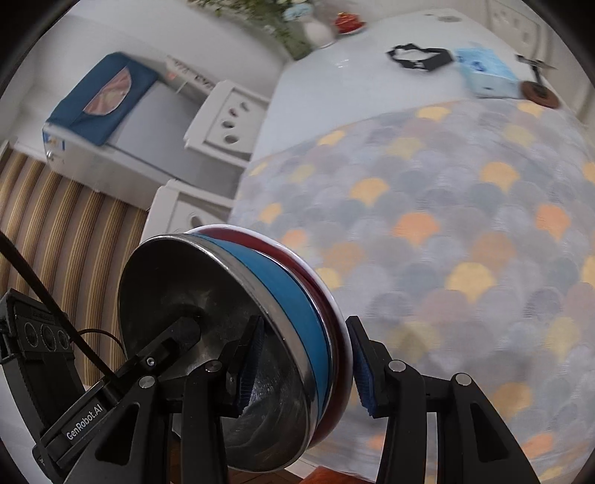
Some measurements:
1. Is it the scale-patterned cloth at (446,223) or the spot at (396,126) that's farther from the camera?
spot at (396,126)
